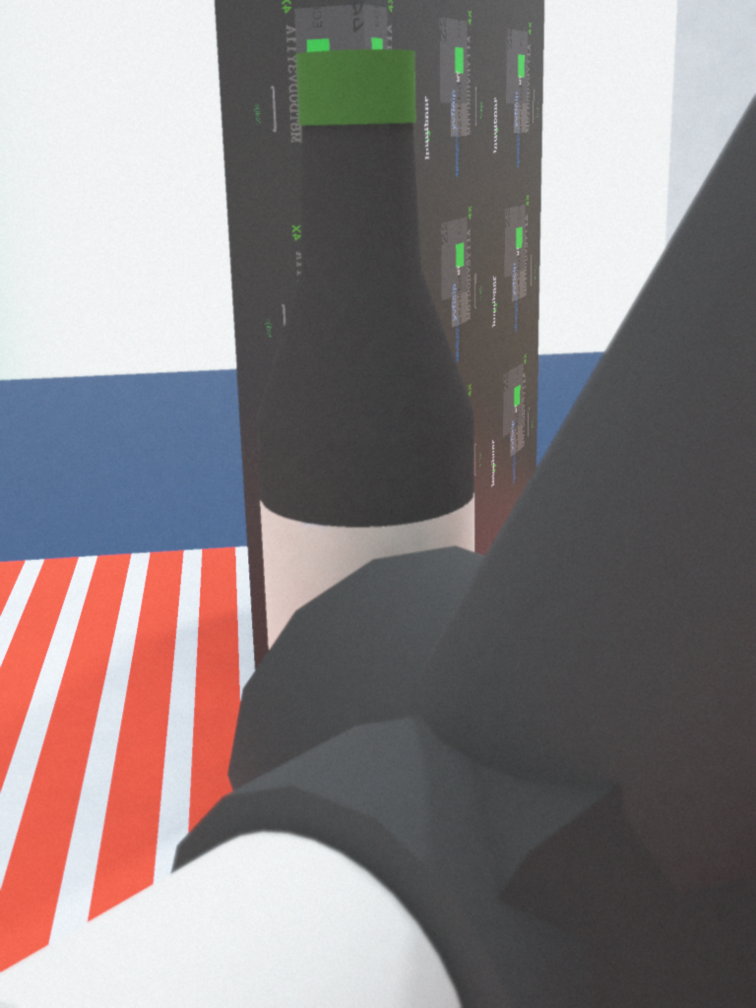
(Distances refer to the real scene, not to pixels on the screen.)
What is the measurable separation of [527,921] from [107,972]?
0.221 ft

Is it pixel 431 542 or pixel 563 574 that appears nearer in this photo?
pixel 563 574

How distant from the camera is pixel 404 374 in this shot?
301 mm

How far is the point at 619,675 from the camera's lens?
0.18 meters

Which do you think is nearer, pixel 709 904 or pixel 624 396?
pixel 624 396

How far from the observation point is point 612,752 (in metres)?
0.19

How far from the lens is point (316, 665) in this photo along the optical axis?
0.26 meters

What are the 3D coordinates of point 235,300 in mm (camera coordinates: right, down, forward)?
(-50, -71, 414)

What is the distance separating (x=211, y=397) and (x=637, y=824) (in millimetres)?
4295

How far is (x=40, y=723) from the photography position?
17.76 inches

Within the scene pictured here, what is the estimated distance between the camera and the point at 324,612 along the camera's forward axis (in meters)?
0.27

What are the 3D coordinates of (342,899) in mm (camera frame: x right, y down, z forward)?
(-5, 59, 179)

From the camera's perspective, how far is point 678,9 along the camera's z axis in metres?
5.55

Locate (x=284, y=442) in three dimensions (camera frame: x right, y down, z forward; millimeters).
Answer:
(-24, -16, 307)

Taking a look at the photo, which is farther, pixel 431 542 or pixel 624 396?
pixel 431 542

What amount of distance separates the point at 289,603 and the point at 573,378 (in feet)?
14.29

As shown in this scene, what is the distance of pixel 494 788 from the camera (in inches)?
7.90

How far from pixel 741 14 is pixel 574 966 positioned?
571.1cm

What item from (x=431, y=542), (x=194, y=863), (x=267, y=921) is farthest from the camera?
(x=431, y=542)

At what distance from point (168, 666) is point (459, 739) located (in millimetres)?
303

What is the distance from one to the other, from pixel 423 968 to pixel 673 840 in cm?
4.7

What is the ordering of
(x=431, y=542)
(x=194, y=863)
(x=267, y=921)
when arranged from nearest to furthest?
(x=267, y=921), (x=194, y=863), (x=431, y=542)

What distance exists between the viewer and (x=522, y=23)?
492 millimetres
